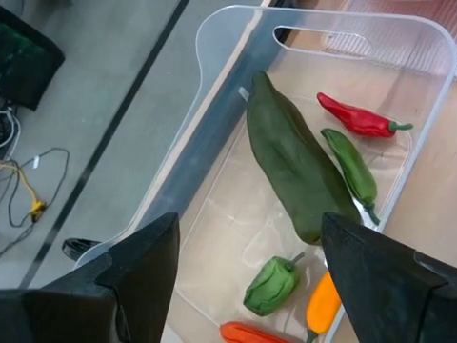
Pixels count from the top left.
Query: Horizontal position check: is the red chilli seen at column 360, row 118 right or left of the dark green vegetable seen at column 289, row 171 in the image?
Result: right
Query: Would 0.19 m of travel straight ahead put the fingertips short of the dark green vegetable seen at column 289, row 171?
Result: no
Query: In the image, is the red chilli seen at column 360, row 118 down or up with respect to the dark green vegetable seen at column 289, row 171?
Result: up
